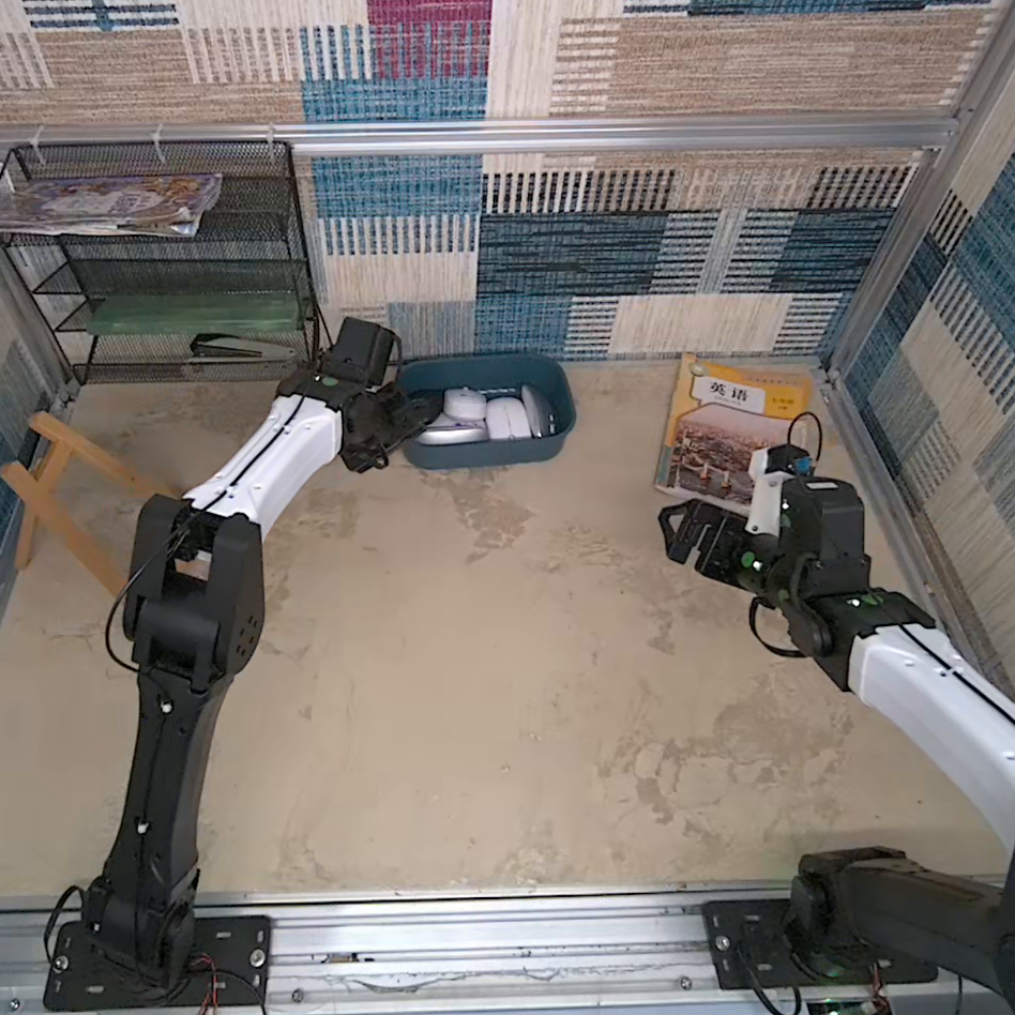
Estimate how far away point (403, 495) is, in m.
1.082
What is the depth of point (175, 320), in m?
0.998
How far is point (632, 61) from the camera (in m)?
0.908
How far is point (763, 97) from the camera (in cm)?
94.3
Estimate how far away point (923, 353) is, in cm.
106.1
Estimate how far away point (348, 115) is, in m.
0.951
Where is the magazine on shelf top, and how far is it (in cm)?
(97, 198), 91.8 cm
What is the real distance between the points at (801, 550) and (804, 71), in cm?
58.0
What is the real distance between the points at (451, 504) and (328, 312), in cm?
33.8
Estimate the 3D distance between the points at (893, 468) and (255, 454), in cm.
93.5
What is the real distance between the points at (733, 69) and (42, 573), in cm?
101.9
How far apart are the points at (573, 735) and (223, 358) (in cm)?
65.0
